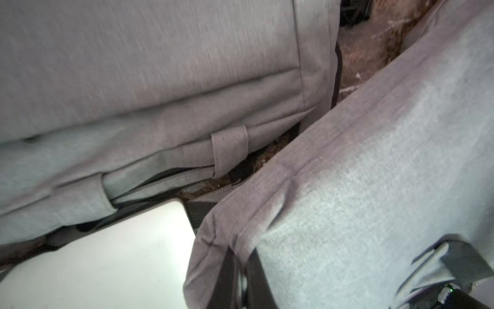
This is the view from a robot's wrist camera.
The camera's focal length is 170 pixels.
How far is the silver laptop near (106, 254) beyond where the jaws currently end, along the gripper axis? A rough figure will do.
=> 5 cm more.
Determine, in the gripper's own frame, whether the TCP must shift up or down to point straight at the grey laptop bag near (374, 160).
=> It's up in the gripper's frame.
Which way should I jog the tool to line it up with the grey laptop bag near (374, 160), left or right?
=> The grey laptop bag near (374, 160)? right.
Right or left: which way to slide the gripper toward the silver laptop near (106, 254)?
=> The answer is left.
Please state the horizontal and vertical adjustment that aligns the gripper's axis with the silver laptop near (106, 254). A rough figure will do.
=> Move the gripper 14 cm left and 8 cm down.
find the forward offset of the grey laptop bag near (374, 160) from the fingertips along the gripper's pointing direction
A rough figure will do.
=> 2 cm in the pointing direction.
